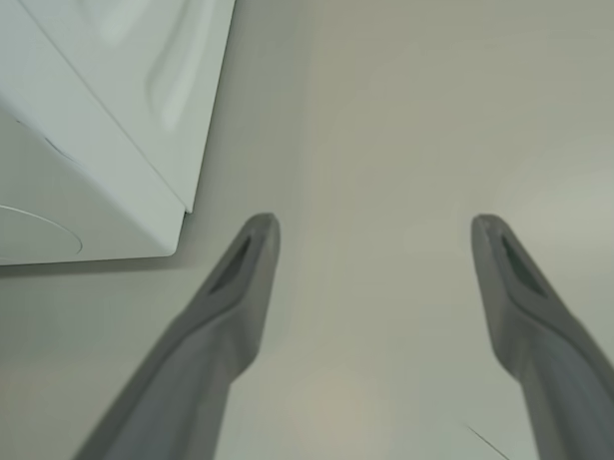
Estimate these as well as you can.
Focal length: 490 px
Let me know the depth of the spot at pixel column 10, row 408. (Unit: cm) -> 42.8 cm
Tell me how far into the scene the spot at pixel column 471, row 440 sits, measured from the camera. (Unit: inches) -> 13.5 in
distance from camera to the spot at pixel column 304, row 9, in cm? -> 63.7 cm
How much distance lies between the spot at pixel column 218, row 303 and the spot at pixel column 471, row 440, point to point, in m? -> 0.321 m
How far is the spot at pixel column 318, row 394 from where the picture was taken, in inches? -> 15.1 in
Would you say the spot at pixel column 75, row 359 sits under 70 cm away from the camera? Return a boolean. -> true
